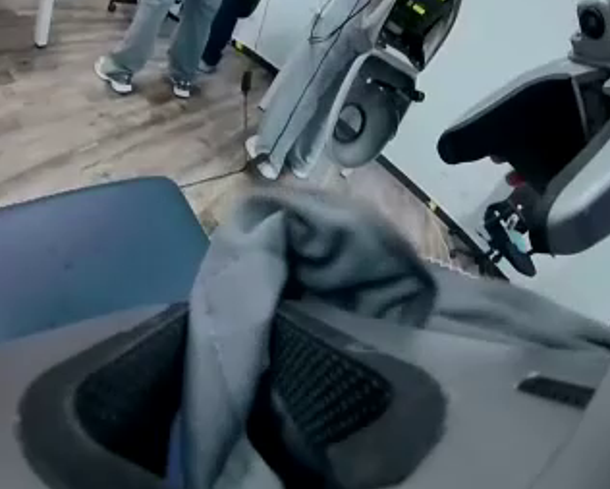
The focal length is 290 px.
Tell me whether the blue chair at pixel column 89, row 252 is closer to the camera than the spot at column 464, row 105.
A) Yes B) No
Answer:
A) Yes
Depth difference? the spot at column 466, row 95 vs. the spot at column 20, row 180.
A) 4.6 feet B) 3.0 feet C) 2.0 feet D) 1.3 feet
Answer:
A) 4.6 feet
Next: the spot at column 441, row 217 or the spot at column 282, row 24, which is closer to the camera?
A) the spot at column 441, row 217 B) the spot at column 282, row 24
Answer:
B) the spot at column 282, row 24
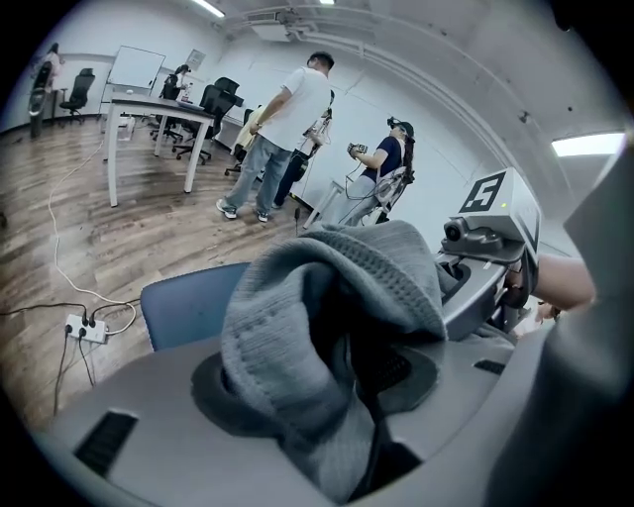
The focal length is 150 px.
Tell me whether the spot at column 269, row 178 is closer to the camera than the spot at column 287, row 184.
A) Yes B) No
Answer:
A) Yes
Depth difference? the spot at column 223, row 280 vs. the spot at column 190, row 292.
A) 0.3 feet B) 0.2 feet
Answer:
A) 0.3 feet
Next: the spot at column 238, row 177 or the spot at column 329, row 180, which is closer to the camera?
A) the spot at column 329, row 180 B) the spot at column 238, row 177
Answer:
B) the spot at column 238, row 177
